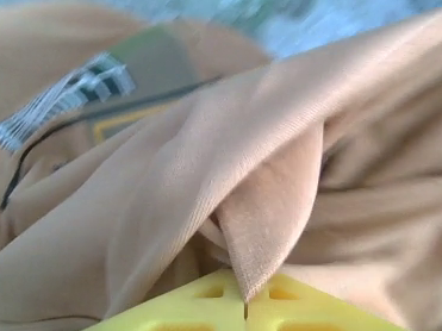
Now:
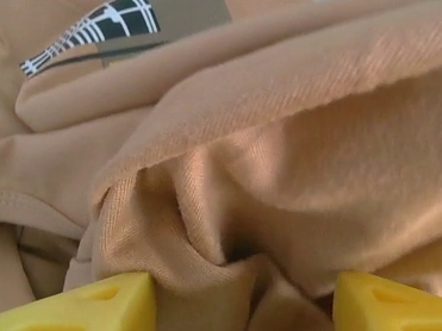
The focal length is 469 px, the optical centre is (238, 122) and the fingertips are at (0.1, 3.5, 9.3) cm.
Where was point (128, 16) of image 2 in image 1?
[103, 80]
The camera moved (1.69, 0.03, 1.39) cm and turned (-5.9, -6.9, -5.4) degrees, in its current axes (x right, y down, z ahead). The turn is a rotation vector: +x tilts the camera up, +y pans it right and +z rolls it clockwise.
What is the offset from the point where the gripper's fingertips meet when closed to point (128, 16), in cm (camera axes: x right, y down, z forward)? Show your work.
Same point in image 1: (103, 80)
Lens distortion: small
With the camera's turn undone = (103, 80) rotated by (5.9, 6.9, 5.4) degrees = (167, 23)
Disparity in x = 167 - 128 = 39 px
Pixels from centre = 167 - 238 = -71 px
Depth = (focal length * move right - pixels from centre * move ahead) / disparity = (469 * 1.69 - (-71) * 1.39) / 39 = (792.61 - (-98.69)) / 39 = 891.3 / 39 = 22.9 cm
Right of the camera = (x - centre x) * depth / focal length = (128 - 238) * 22.9 / 469 = -5.4 cm
Down from the camera = (y - centre y) * depth / focal length = (16 - 122) * 22.9 / 469 = -5.2 cm
From the fingertips = (right, down, depth) - fingertips = (-5.4, -5.2, 22.9) - (0.1, 3.5, 9.3) = (-5.5, -8.7, 13.6) cm
If I closed now, would that point be between the fingertips? no
